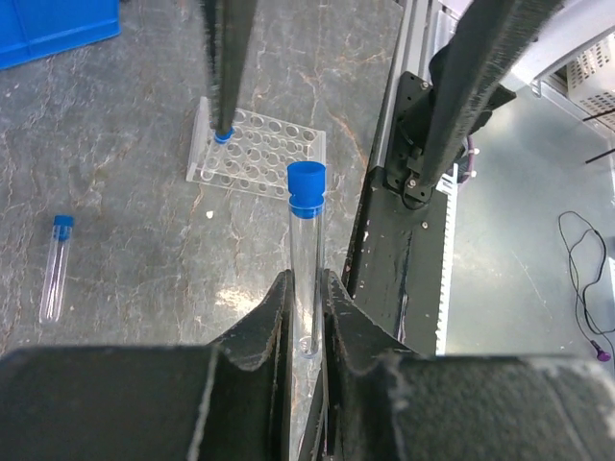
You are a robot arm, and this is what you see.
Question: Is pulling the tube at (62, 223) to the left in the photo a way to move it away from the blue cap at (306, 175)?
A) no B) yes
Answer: B) yes

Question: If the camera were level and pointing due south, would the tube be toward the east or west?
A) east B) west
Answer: A) east

